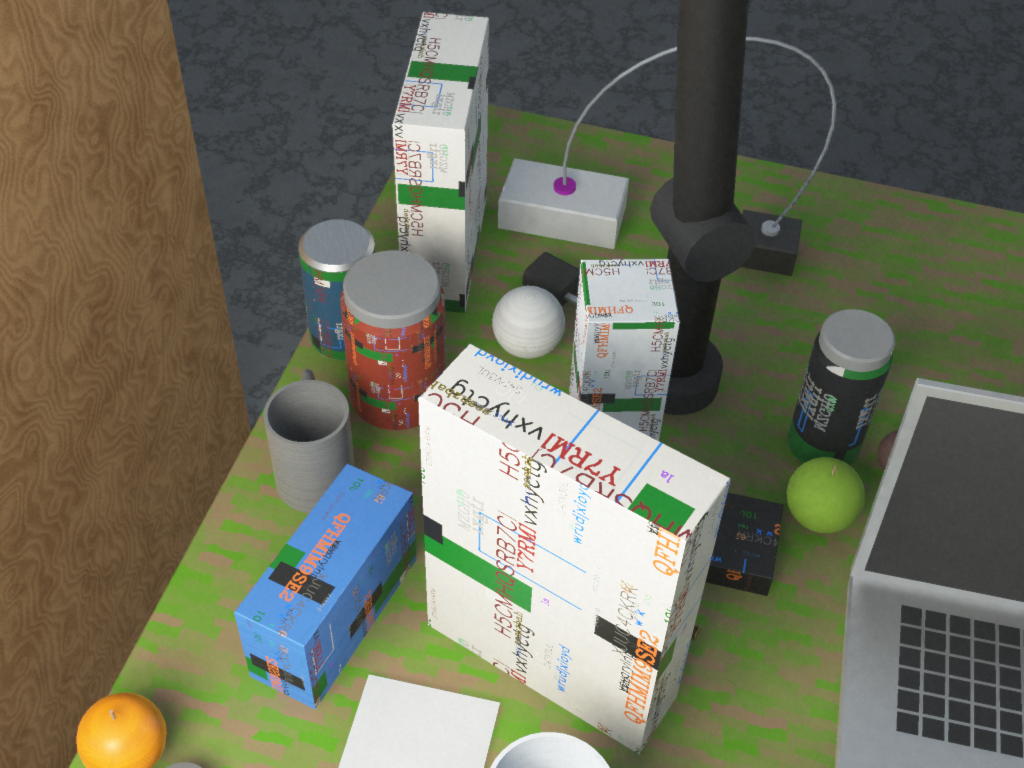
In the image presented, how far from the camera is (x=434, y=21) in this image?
3.988ft

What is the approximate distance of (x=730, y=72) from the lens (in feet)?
3.074

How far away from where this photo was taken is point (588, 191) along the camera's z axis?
1.340m

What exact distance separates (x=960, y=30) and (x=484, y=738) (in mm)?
2396

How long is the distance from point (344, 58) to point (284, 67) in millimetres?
126

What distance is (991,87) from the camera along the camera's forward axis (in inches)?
109.56

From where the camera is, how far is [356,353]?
1.120 m

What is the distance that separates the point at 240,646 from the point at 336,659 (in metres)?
0.086

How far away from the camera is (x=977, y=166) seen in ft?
8.579

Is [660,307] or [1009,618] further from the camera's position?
[1009,618]

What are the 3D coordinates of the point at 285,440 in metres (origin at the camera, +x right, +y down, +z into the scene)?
(-0.179, 0.045, 1.059)

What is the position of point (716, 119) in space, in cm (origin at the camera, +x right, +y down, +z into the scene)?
(14.7, -19.1, 96.6)

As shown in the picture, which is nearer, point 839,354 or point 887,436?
point 839,354

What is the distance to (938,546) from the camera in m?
1.042

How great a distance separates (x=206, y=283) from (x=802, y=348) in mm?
895

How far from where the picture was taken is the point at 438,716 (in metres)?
1.005

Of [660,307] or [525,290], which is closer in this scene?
[660,307]
